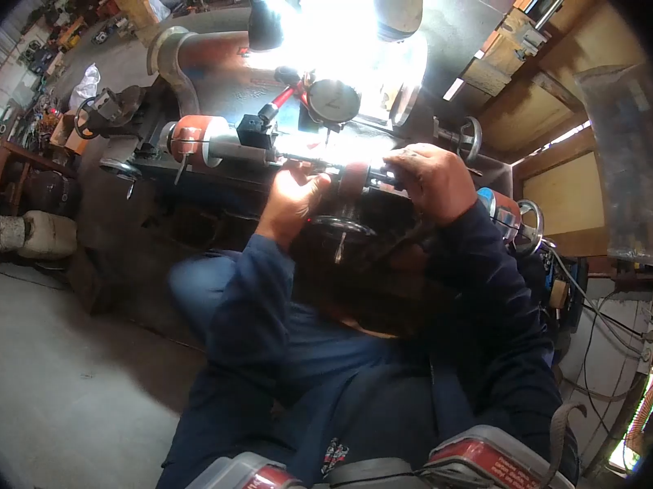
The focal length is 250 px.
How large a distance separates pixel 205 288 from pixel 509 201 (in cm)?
49.8

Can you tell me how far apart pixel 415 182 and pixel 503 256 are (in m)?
0.15

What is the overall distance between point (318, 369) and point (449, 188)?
299 mm

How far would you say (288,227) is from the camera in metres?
0.34

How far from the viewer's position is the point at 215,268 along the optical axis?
38.6 centimetres

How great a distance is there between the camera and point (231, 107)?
455mm

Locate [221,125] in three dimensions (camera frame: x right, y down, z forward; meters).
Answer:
(-0.159, -0.184, 0.332)

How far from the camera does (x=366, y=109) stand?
42.3 centimetres

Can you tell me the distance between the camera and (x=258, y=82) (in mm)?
391

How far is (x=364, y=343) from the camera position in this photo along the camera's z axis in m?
0.43

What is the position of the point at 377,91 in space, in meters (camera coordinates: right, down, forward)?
(0.093, -0.274, 0.382)

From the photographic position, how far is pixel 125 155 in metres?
0.44

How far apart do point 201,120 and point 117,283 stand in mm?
1105

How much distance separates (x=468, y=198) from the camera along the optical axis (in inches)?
10.19

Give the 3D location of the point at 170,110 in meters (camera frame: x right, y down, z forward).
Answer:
(-0.412, -0.366, 0.505)

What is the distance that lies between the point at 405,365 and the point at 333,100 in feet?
1.31

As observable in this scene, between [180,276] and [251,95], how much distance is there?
14.64 inches

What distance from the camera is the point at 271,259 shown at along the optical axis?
1.138 ft
